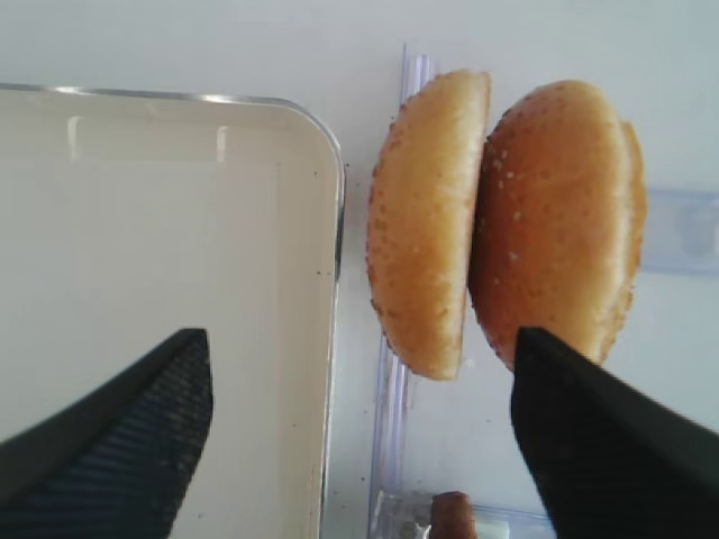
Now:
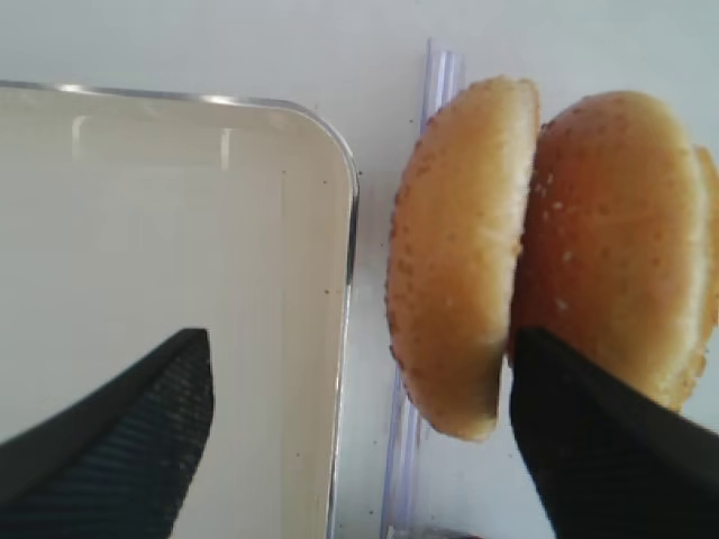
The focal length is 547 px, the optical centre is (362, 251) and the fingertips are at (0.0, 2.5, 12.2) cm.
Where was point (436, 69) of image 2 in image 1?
[413, 72]
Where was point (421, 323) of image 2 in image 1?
[394, 269]
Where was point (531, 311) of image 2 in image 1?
[492, 265]
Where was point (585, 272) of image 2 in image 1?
[531, 226]
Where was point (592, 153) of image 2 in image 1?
[537, 130]
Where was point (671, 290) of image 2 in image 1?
[599, 235]
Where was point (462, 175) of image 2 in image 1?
[424, 145]
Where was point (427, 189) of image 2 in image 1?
[397, 159]
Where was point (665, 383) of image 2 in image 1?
[600, 316]
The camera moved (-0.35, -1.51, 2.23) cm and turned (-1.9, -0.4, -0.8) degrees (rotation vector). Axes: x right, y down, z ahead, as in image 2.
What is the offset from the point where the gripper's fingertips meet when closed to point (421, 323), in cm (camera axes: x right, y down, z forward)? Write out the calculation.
Same point in image 1: (394, 269)
Lens distortion: small
Corrected for the turn = (394, 269) rotated by (1.9, 0.4, 0.8) degrees = (398, 251)
Shift in y = 251 - 323 = -72 px
Pixels from centre = 251 - 251 = 0 px
Depth = (focal length * move down - pixels from centre * move ahead) / shift = (547 * (-1.51) - 0 * 2.23) / (-72) = (-825.97 - 0) / (-72) = -825.97 / (-72) = 11.5 cm
Right of the camera = (x - centre x) * depth / focal length = (421 - 362) * 11.5 / 547 = 1.2 cm
Down from the camera = (y - centre y) * depth / focal length = (323 - 251) * 11.5 / 547 = 1.5 cm
From the fingertips = (right, down, depth) - fingertips = (1.2, 1.5, 11.5) - (0.0, 2.5, 12.2) = (1.2, -1.0, -0.7) cm
Between the fingers? maybe
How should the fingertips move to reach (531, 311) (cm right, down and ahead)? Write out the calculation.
Same point in image 1: (492, 265)
Lens distortion: small
Corrected for the turn = (492, 265) rotated by (1.9, 0.4, 0.8) degrees = (496, 249)
Shift in y = 249 - 311 = -62 px
Pixels from centre = 249 - 251 = -2 px
Depth = (focal length * move down - pixels from centre * move ahead) / shift = (547 * (-1.51) - (-2) * 2.23) / (-62) = (-825.97 - (-4.46)) / (-62) = -821.51 / (-62) = 13.3 cm
Right of the camera = (x - centre x) * depth / focal length = (531 - 362) * 13.3 / 547 = 4.1 cm
Down from the camera = (y - centre y) * depth / focal length = (311 - 251) * 13.3 / 547 = 1.5 cm
From the fingertips = (right, down, depth) - fingertips = (4.1, 1.5, 13.3) - (0.0, 2.5, 12.2) = (4.1, -1.0, 1.1) cm
Between the fingers? maybe
